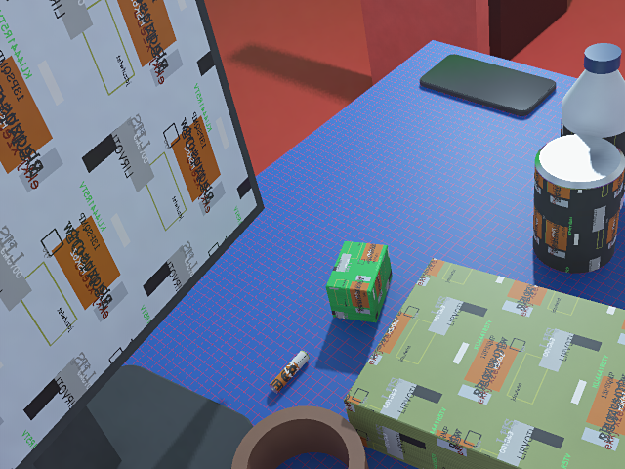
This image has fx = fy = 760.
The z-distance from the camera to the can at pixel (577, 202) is 640 millimetres.
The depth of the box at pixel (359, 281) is 683 millimetres.
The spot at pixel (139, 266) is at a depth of 571 millimetres.
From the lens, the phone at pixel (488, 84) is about 939 millimetres away.
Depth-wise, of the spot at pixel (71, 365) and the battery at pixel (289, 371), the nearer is the spot at pixel (71, 365).
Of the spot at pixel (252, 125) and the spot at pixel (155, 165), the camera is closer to the spot at pixel (155, 165).
